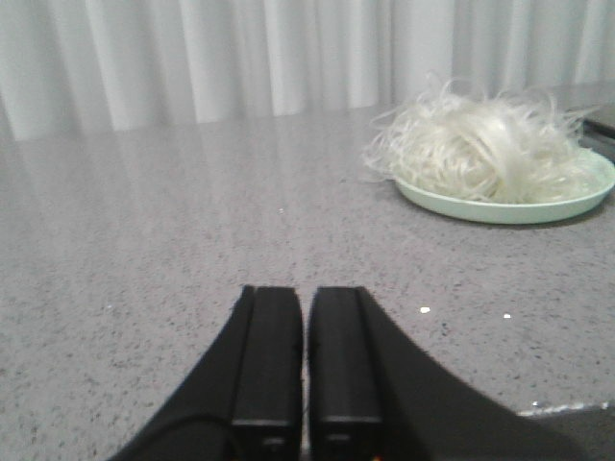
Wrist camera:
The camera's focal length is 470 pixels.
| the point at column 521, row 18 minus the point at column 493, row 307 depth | 50.1 cm |
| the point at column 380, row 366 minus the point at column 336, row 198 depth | -35.3 cm |
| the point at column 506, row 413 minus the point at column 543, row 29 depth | -72.8 cm |
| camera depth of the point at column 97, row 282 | 32.6 cm |
